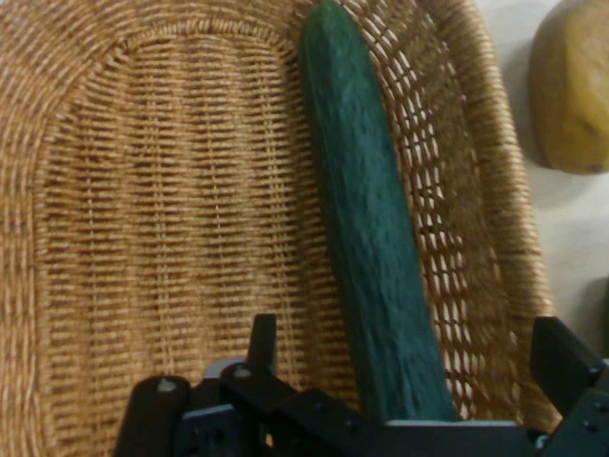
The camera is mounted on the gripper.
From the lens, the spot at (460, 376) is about 26 cm away.
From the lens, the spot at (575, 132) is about 27 cm away.
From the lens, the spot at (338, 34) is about 29 cm away.
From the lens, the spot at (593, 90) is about 26 cm away.
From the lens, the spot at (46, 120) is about 30 cm away.
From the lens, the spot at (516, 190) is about 23 cm away.
